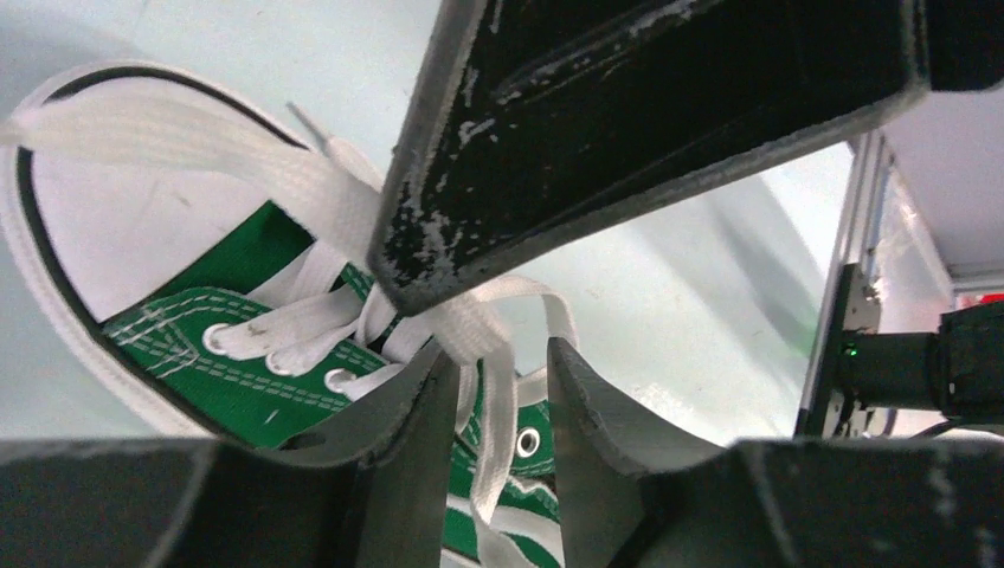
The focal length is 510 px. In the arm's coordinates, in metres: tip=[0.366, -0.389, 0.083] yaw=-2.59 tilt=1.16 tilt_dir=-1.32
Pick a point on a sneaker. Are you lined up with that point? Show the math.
Sneaker: at (190, 221)
Where the gripper would land if it went straight down: (395, 354)
Error right in the picture ≈ -0.079 m
Error up in the picture ≈ 0.031 m
Picture right, in the arm's axes = (cos(yaw), sin(yaw)) = (cos(-2.59), sin(-2.59)) = (-0.852, -0.524)
Picture up, in the arm's axes = (-sin(yaw), cos(yaw)) = (0.524, -0.852)
Move = error right × picture right + error up × picture up = -0.079 × (-0.852, -0.524) + 0.031 × (0.524, -0.852) = (0.084, 0.015) m
New position = tip + move = (0.366, -0.389) + (0.084, 0.015) = (0.450, -0.374) m
Length of the move = √(0.084² + 0.015²) = 0.085 m
Lined up (within 0.02 m)? 0.085 ≥ 0.02, so no
